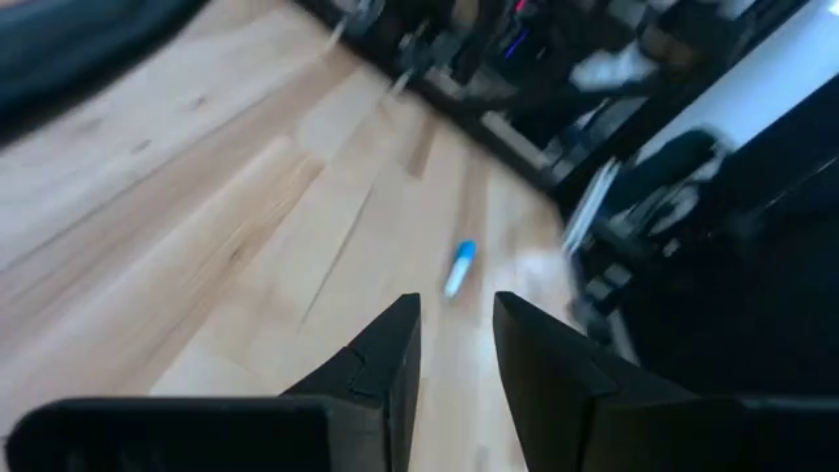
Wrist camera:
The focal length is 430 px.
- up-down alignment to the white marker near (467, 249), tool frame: 3.6 inches down
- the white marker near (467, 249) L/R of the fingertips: right
